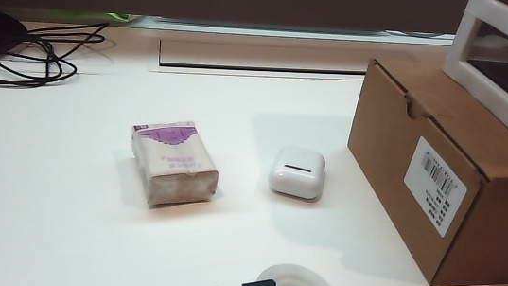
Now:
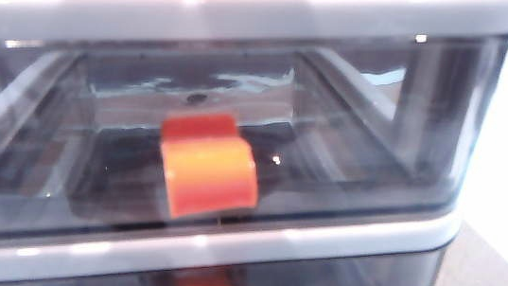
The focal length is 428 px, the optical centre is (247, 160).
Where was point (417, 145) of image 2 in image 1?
out of view
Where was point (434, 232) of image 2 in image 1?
out of view
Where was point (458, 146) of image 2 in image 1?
out of view
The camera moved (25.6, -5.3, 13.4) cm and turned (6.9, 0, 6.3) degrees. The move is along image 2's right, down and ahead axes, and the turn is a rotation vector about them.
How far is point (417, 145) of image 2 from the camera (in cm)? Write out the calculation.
In image 1: out of view, so can't triangulate
Depth ≈ 10.1 cm
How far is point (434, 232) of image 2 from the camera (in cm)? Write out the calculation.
In image 1: out of view, so can't triangulate
Depth ≈ 10.7 cm
